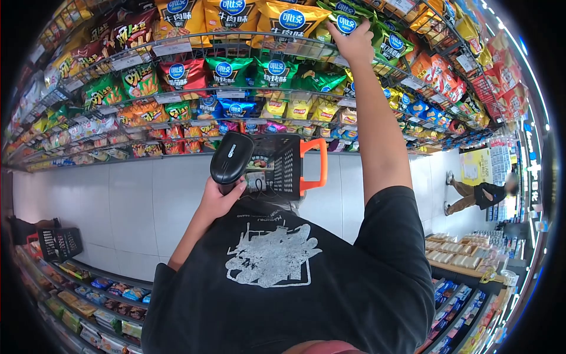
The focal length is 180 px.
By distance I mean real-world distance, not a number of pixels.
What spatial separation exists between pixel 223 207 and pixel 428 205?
8.907 feet

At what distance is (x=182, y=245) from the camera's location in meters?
0.372

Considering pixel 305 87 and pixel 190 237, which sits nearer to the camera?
pixel 190 237

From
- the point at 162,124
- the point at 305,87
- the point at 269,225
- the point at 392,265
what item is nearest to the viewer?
the point at 392,265

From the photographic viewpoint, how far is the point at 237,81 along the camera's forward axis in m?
0.541

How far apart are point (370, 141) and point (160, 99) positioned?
673 millimetres

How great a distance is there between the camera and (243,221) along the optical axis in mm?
412

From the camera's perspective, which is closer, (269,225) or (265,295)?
(265,295)

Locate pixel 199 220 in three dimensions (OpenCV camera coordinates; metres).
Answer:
(-0.170, 0.098, 0.363)

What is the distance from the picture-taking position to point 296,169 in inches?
40.57

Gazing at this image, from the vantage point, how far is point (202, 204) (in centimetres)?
37.2

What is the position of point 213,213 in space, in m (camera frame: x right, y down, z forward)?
(-0.135, 0.081, 0.362)

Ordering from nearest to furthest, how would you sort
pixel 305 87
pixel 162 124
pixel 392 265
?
pixel 392 265 → pixel 305 87 → pixel 162 124

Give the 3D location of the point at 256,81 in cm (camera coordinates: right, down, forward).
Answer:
(-7.4, -34.2, 59.5)

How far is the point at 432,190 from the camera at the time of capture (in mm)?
1896

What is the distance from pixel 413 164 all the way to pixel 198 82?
2423mm

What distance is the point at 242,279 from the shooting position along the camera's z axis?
0.237 meters

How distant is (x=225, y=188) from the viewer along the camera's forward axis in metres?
0.361

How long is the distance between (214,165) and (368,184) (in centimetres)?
28.4

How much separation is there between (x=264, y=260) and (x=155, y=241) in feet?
4.685

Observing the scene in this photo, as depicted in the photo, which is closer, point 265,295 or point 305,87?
point 265,295

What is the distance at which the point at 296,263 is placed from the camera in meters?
0.268

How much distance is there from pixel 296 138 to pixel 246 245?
0.804 m
